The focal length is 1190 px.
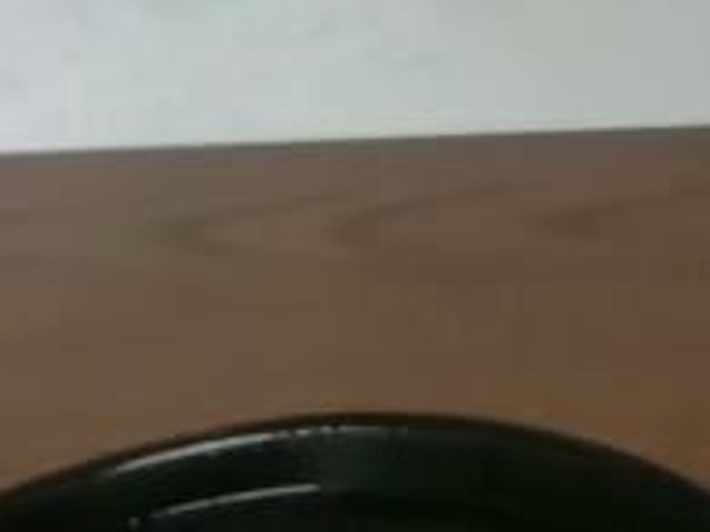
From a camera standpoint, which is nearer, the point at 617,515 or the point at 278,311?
the point at 617,515

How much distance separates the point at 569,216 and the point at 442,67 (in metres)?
0.128

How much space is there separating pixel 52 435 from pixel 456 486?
0.563 ft

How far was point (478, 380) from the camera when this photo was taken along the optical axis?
0.439m

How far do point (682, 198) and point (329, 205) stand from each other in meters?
0.173

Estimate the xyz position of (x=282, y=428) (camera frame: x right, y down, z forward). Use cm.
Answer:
(-2.1, 5.2, 39.7)

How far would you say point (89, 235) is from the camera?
62.1 cm

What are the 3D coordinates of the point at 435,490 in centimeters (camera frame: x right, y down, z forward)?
(2.6, 6.9, 37.0)

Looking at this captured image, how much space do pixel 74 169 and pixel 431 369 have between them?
0.319 metres

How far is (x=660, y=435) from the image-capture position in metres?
0.386

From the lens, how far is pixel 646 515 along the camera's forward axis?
0.334m

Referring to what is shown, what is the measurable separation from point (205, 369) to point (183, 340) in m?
0.026

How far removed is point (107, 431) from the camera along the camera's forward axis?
1.522 ft

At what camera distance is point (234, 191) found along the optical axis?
638 mm

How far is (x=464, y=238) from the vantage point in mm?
542

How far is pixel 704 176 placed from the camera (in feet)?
1.793

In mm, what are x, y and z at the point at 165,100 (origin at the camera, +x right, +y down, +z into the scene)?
(-97, -90, 694)

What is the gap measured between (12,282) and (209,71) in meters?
0.159

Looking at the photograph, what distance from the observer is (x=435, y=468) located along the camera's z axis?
0.373m
